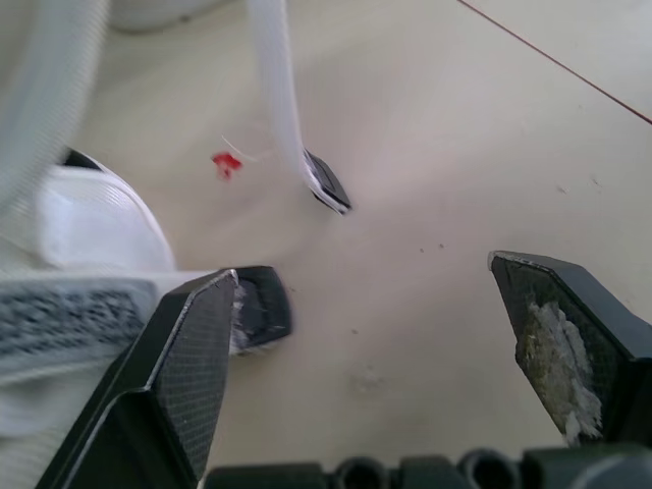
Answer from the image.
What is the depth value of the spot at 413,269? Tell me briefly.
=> 4.9 inches.
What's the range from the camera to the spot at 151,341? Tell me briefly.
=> The spot at 151,341 sits about 2.6 inches away.
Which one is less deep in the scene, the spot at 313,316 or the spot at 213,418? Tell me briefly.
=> The spot at 213,418 is closest.
